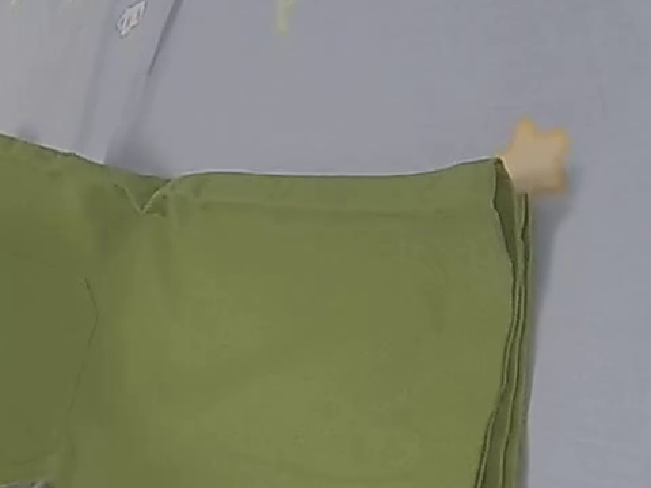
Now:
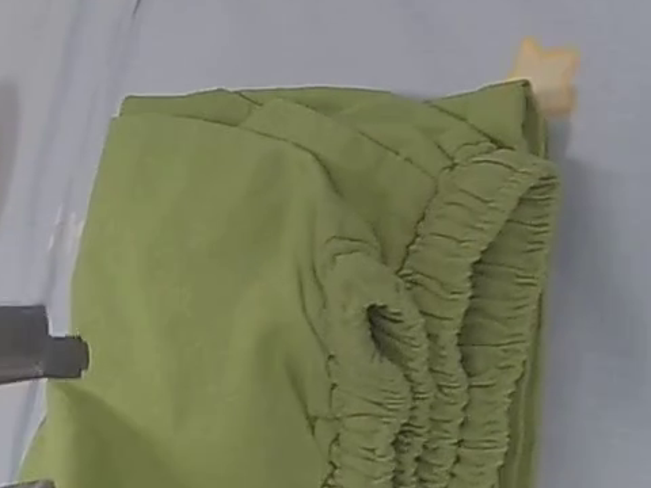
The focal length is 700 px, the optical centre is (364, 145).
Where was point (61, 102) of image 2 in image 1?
[81, 153]
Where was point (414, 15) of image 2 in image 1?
[422, 86]
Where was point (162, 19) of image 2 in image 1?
[180, 77]
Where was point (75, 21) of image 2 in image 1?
[94, 73]
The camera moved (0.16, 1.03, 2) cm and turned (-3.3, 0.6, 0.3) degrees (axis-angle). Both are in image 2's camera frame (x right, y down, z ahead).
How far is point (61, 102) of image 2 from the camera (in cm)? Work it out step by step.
In image 1: (81, 153)
Lens distortion: too large to triangulate
Depth ≈ 53.9 cm
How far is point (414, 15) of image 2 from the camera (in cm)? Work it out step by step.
In image 1: (422, 86)
Lens distortion: small
With the camera's turn undone = (422, 86) rotated by (3.3, -0.6, -0.3) degrees = (415, 45)
Parallax in y = 45 - 15 = 30 px
Pixels from centre = 45 - 145 = -100 px
Depth = (focal length × move down - pixels from centre × move ahead) / parallax = (700 × 1.03 - (-100) × 2) / 30 = (721 - (-200)) / 30 = 921 / 30 = 30.7 cm
